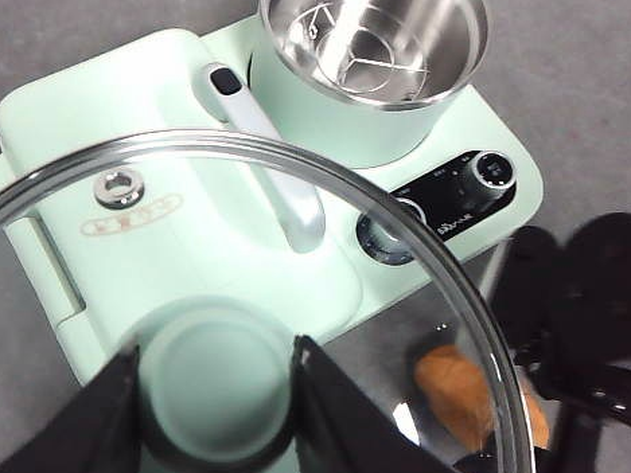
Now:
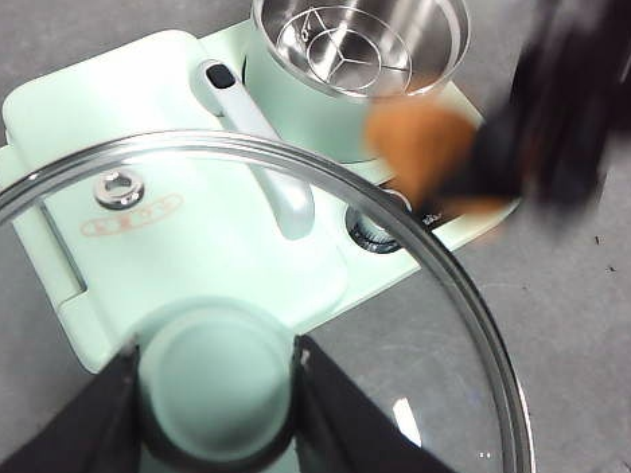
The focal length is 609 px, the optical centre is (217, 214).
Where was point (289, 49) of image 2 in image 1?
[297, 46]
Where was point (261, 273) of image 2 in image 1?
[270, 291]
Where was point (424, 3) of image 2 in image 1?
[442, 1]
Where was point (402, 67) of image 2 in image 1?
[417, 69]
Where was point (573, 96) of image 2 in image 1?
moved
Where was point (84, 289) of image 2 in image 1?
[83, 308]
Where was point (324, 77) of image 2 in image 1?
[334, 78]
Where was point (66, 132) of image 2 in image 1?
[63, 140]
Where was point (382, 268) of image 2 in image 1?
[394, 280]
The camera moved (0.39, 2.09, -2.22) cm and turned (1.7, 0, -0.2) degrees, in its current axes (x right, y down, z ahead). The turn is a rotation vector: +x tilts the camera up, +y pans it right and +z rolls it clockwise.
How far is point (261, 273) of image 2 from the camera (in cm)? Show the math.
Match in image 1: (270, 291)
Lens distortion: small
Without the rotation = (270, 291) rotated by (-1.7, 0, 0.2) degrees = (270, 310)
Shift in y = 310 - 273 = 37 px
Pixels from centre = 310 - 214 = 96 px
Depth = (focal length · move down - pixels from centre · move ahead) / shift = (609 · 2.09 - 96 · (-2.22)) / 37 = (1272.81 - (-213.12)) / 37 = 1485.93 / 37 = 40.2 cm
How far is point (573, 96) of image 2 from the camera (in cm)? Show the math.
Match in image 1: it moved, so can't triangulate
Estimated depth ≈ 30.1 cm
